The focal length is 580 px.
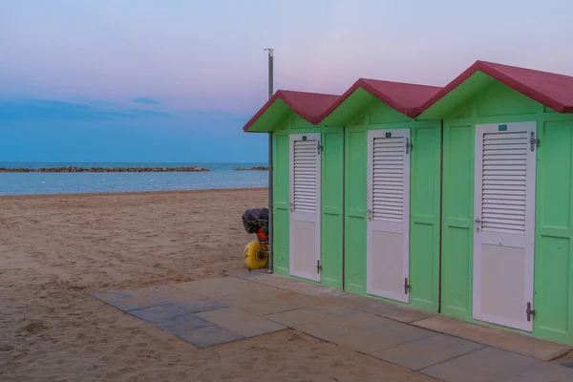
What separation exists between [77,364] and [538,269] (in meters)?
4.56

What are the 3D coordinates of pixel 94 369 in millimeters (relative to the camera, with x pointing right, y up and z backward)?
(-1750, -1620, -5297)

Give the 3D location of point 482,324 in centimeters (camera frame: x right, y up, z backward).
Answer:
(216, -147, -641)

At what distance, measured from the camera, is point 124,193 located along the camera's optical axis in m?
31.8

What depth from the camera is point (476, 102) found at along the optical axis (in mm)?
6402

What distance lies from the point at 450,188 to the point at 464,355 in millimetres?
1991

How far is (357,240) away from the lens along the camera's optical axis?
7922 millimetres

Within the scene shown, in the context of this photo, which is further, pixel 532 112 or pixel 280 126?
pixel 280 126

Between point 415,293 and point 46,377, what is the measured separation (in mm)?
4245

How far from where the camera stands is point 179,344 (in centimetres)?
600

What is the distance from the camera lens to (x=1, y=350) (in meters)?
5.84

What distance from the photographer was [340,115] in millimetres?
7754

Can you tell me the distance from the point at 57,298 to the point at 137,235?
21.4 feet

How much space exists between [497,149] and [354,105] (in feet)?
6.76

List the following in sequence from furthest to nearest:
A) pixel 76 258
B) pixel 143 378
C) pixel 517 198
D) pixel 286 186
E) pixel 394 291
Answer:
1. pixel 76 258
2. pixel 286 186
3. pixel 394 291
4. pixel 517 198
5. pixel 143 378

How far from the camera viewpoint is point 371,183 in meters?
7.64

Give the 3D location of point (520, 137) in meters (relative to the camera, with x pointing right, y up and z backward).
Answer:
(2.40, 0.55, -5.97)

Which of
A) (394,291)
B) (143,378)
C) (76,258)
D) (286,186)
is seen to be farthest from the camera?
(76,258)

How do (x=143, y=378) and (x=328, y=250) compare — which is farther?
(x=328, y=250)

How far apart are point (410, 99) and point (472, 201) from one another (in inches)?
59.6

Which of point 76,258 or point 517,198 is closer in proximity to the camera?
point 517,198

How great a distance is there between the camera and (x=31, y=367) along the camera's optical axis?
17.6 ft

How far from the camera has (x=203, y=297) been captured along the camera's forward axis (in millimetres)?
8000
